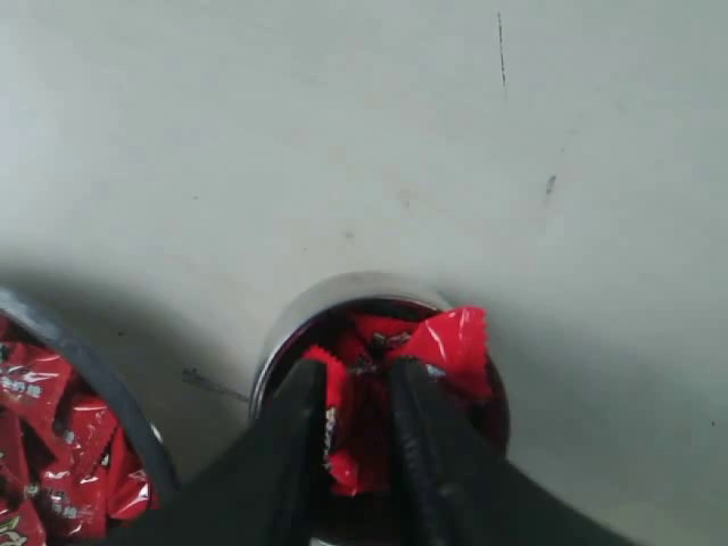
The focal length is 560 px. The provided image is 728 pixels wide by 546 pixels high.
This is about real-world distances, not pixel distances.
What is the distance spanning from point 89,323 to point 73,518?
0.221ft

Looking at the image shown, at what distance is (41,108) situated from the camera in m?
0.212

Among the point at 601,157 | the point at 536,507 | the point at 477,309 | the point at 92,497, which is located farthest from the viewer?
the point at 601,157

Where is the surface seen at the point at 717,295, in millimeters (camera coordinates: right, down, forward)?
(143, 19, 228)

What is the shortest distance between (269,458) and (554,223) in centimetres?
17.6

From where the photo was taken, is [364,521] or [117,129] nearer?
[364,521]

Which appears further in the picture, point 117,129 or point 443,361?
point 117,129

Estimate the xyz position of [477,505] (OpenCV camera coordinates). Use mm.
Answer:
(14, 30, 67)

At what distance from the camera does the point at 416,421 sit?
90 millimetres

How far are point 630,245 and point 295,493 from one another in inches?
7.65

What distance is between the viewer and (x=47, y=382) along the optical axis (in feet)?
0.624

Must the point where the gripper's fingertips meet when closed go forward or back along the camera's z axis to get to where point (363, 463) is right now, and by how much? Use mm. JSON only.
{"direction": "forward", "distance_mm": 23}

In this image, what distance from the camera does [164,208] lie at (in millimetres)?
215

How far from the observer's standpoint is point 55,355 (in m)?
0.191

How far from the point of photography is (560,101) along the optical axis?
22.4cm

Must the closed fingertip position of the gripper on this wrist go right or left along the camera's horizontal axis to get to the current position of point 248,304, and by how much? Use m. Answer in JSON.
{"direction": "left", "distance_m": 0.043}

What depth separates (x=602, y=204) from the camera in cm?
22.5

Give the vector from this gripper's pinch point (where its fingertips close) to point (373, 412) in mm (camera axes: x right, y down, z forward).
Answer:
(4, 10, 22)

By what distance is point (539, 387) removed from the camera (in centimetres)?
22.4

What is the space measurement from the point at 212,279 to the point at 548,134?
14.4 centimetres

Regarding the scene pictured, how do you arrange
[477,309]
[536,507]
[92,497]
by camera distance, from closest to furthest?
[536,507]
[477,309]
[92,497]

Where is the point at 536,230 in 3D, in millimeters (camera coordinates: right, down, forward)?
(69, -7, 224)

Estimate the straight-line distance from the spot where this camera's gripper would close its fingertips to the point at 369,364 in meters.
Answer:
0.031

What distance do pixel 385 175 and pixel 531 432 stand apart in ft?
0.385

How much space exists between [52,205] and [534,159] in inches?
7.31

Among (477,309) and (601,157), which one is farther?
(601,157)

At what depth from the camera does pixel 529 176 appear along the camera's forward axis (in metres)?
0.223
